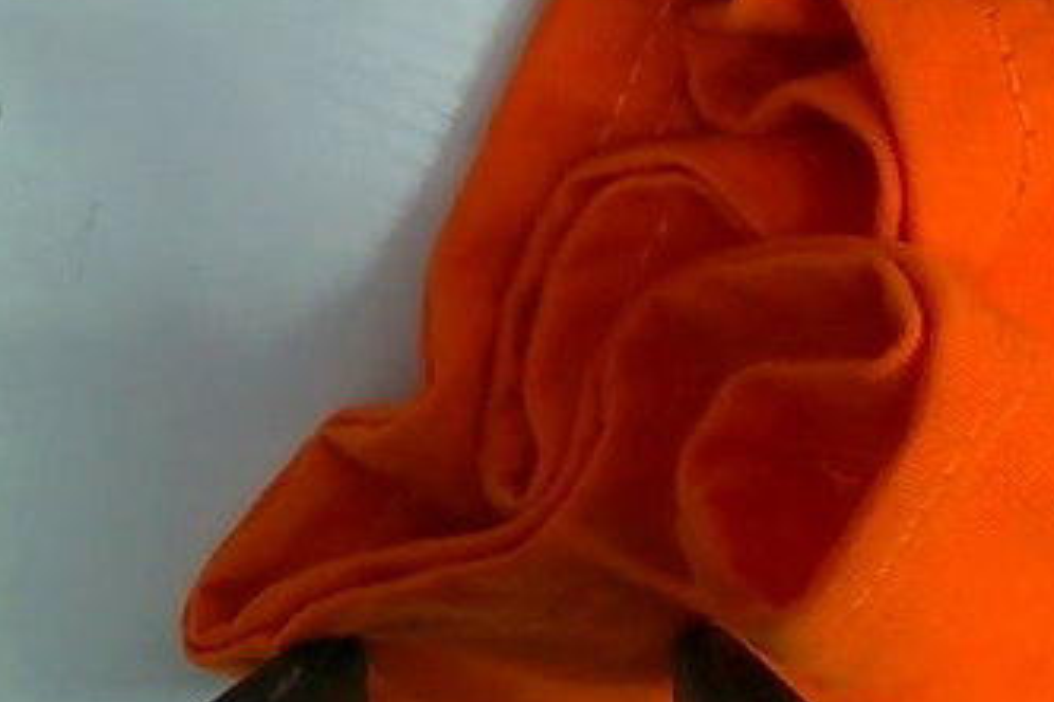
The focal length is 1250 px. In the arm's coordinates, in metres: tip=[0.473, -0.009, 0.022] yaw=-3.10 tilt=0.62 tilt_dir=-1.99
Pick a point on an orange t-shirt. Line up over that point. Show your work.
Orange t-shirt: at (865, 297)
Going straight down, the gripper lands at: (503, 638)
Offset right in the picture ≈ 0.031 m
Offset up in the picture ≈ 0.044 m
Picture right, in the arm's axes = (cos(yaw), sin(yaw)) = (cos(-3.10), sin(-3.10)) = (-0.999, -0.042)
Picture up, in the arm's axes = (-sin(yaw), cos(yaw)) = (0.042, -0.999)
Move = offset right × picture right + offset up × picture up = 0.031 × (-0.999, -0.042) + 0.044 × (0.042, -0.999) = (-0.029, -0.045) m
Target = tip + move = (0.473, -0.009) + (-0.029, -0.045) = (0.444, -0.054) m
Length of the move = √((-0.029)² + (-0.045)²) = 0.054 m
Lined up to begin with (within 0.02 m)? 0.054 ≥ 0.02, so no
